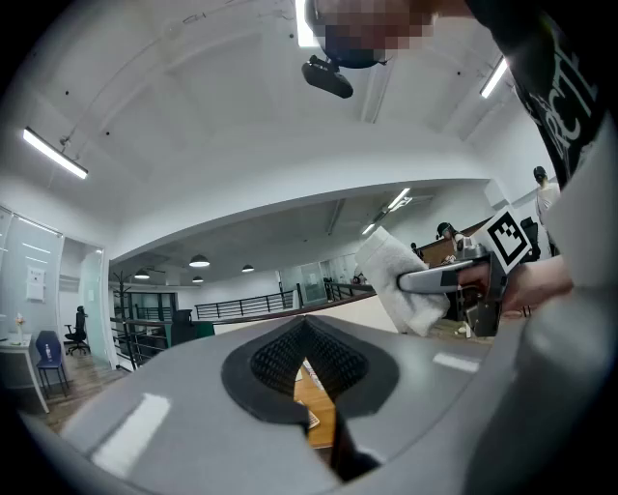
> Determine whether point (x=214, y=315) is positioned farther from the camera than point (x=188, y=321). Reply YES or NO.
YES
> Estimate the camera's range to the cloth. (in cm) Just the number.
22
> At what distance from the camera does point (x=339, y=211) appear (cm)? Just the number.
426
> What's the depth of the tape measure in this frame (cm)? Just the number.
Not in this picture
